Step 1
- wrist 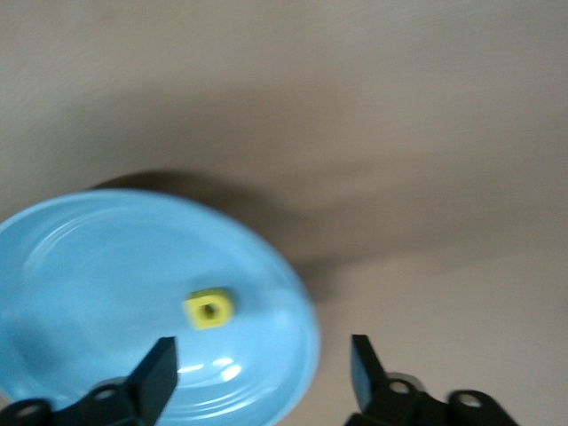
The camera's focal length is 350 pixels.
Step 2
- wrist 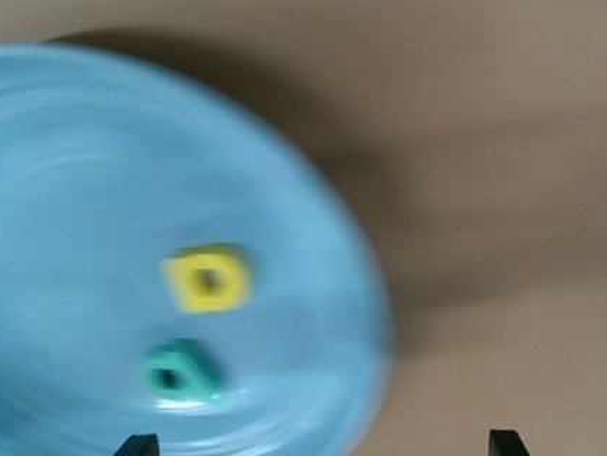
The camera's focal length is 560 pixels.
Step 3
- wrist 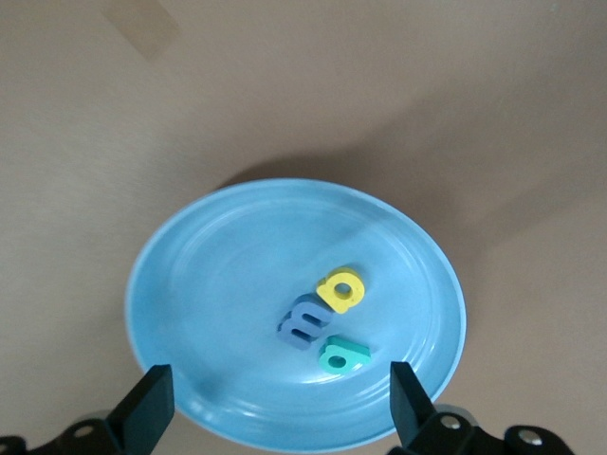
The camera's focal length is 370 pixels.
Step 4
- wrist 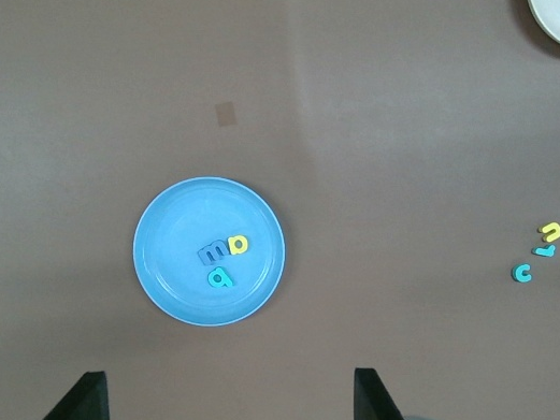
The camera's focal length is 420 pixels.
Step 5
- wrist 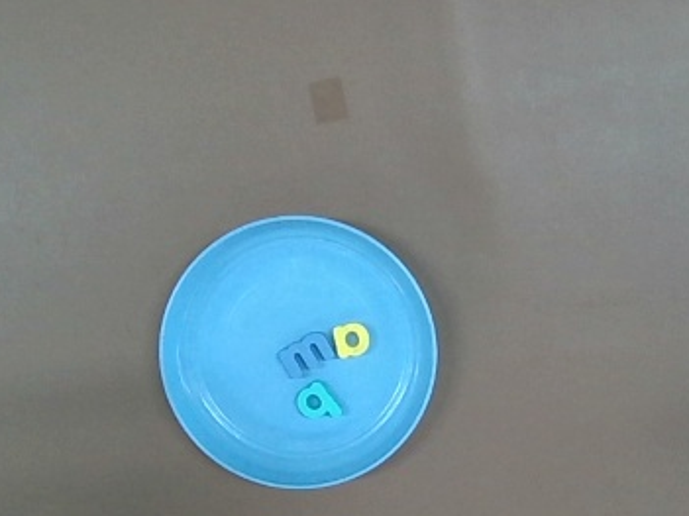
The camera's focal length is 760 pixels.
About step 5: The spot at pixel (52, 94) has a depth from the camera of 56.7cm.
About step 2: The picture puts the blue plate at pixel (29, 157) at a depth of 19.7cm.
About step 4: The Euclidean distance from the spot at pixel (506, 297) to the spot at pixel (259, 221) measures 36.4cm.
